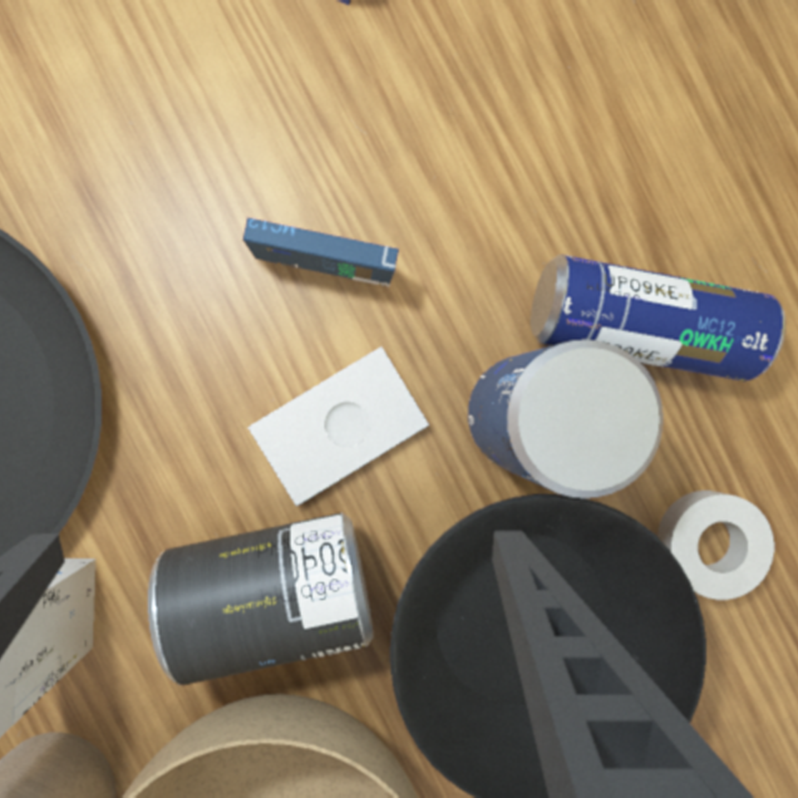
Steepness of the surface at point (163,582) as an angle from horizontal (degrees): 44
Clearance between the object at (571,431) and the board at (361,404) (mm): 25
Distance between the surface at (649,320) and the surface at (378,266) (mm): 153
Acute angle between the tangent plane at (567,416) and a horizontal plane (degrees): 0
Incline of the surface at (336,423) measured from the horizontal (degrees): 1
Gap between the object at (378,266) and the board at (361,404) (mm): 39
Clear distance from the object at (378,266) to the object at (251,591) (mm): 138
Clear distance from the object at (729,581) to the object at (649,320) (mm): 70
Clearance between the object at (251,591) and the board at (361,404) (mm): 13
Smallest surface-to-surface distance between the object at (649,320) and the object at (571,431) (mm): 5
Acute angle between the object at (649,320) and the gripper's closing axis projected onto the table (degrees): 11
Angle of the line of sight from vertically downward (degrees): 4
